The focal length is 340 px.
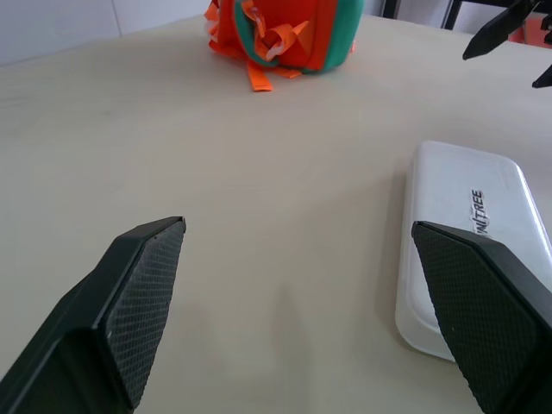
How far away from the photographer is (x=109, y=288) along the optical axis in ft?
0.21

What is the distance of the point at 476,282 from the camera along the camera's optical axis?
0.234 ft

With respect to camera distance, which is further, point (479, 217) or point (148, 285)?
point (479, 217)

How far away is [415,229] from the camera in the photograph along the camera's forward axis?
10.8 centimetres

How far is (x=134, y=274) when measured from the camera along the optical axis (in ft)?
0.22

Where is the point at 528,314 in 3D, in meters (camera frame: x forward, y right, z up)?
(0.058, 0.044, -0.018)

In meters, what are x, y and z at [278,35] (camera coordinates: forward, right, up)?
(0.444, 0.003, 0.228)

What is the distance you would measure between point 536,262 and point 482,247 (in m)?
0.16

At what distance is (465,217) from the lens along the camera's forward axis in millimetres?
214

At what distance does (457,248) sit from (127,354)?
0.07 meters

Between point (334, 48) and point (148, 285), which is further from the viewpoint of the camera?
point (334, 48)

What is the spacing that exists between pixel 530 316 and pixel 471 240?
0.02 meters

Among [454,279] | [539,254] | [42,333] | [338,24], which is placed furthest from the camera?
[338,24]

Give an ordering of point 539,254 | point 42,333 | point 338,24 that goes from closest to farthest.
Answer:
point 42,333
point 539,254
point 338,24

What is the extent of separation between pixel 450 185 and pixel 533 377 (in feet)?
0.67

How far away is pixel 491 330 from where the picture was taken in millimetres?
67

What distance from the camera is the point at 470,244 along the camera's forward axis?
75 mm

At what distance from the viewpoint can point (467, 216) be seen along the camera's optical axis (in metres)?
0.21

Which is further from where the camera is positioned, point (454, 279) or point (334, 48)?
point (334, 48)

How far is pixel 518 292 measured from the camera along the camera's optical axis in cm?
6.2

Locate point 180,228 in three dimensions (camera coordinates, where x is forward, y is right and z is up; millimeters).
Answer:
(99, -28, -6)

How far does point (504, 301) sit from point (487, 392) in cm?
2.0

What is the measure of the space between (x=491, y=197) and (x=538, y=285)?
195 mm
